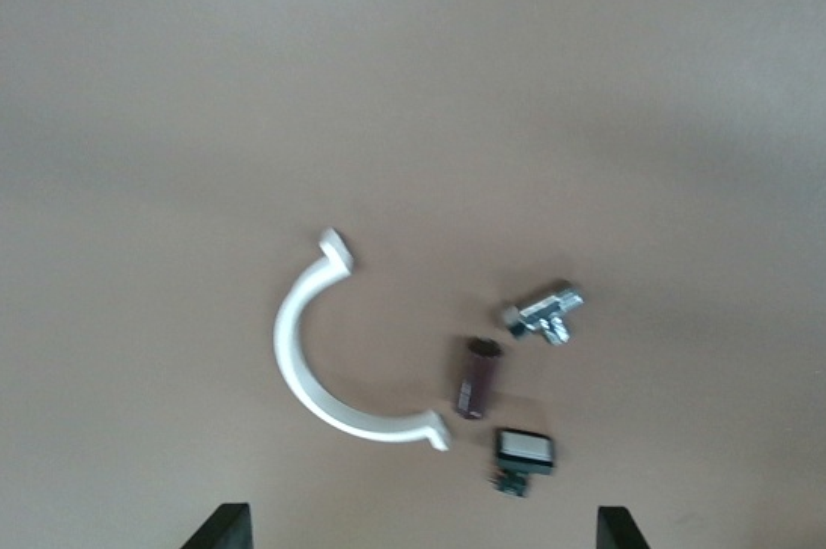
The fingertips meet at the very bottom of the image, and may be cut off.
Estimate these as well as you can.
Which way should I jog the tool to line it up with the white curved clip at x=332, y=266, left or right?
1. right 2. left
2. left
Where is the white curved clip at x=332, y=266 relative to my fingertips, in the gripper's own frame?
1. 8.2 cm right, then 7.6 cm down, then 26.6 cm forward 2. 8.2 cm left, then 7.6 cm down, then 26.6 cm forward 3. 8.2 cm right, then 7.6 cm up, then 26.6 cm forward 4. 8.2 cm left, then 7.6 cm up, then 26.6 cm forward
4. 8.2 cm left, then 7.6 cm up, then 26.6 cm forward
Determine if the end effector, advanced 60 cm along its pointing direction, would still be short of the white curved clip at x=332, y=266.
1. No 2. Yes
1. No
